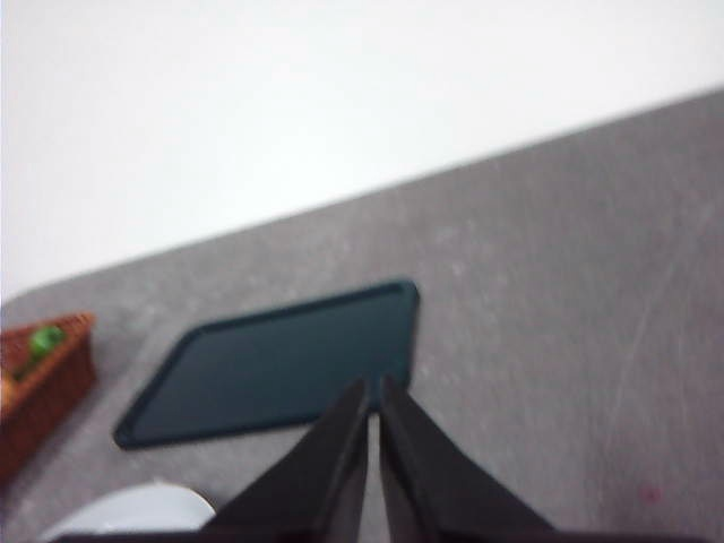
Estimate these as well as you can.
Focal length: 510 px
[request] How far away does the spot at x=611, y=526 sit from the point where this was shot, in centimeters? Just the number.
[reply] 24.2
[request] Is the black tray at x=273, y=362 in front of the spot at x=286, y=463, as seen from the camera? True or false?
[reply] false
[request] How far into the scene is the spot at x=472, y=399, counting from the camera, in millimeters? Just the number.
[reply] 340
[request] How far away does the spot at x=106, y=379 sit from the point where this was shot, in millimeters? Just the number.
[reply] 544
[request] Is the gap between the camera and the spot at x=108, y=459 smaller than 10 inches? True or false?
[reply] false
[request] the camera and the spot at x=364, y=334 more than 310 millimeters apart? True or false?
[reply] true
